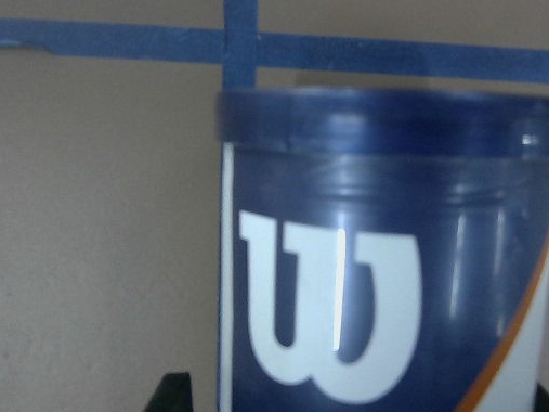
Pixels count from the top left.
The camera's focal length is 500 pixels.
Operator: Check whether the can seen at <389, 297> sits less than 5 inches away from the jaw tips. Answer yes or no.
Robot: yes
